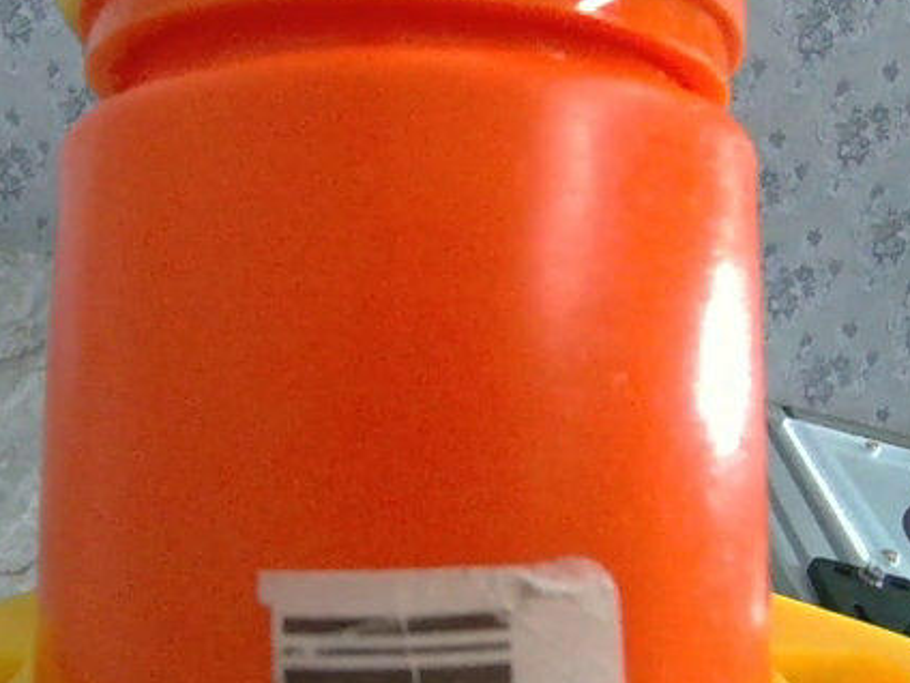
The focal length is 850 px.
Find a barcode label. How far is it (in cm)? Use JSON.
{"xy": [441, 681], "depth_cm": 4.7}
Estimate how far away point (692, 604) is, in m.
0.05
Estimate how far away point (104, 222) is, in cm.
5.5
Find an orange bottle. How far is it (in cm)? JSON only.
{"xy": [393, 381], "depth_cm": 4.8}
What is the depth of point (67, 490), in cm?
5.5
